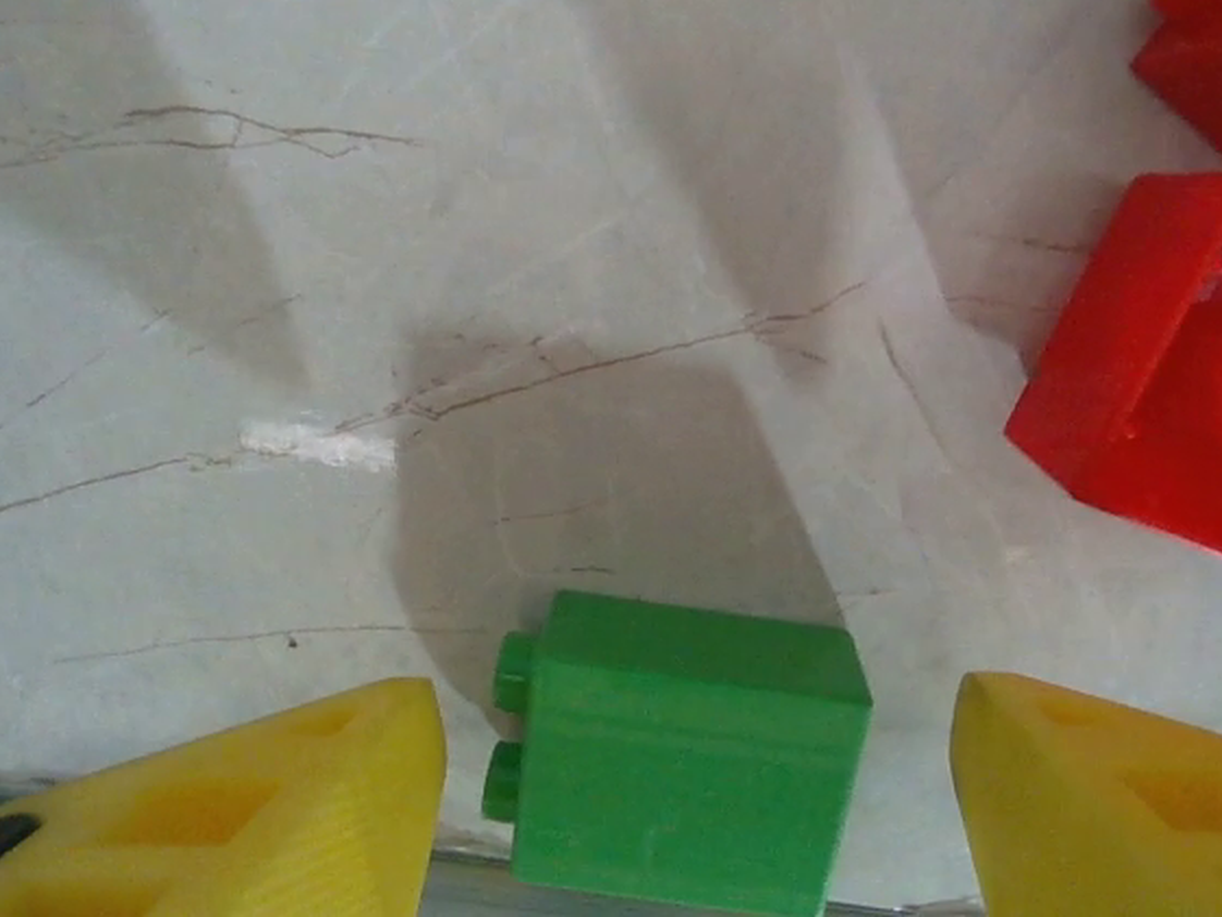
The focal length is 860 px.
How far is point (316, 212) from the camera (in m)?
0.096
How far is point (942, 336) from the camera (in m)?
0.099
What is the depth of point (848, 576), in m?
0.107
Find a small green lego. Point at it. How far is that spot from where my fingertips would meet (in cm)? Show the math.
Where the fingertips would meet: pixel (696, 720), depth ≈ 9.3 cm
Small green lego: pixel (680, 769), depth ≈ 9.8 cm
Ahead = object depth − fingertip depth = 9.8 − 9.3 = 0.5 cm
Right of the fingertips ≈ -0.2 cm
Down from the fingertips ≈ 0.8 cm
Straight-line distance = √(ahead² + right² + down²) = √(0.5² + (-0.2)² + 0.8²) = 1.0 cm
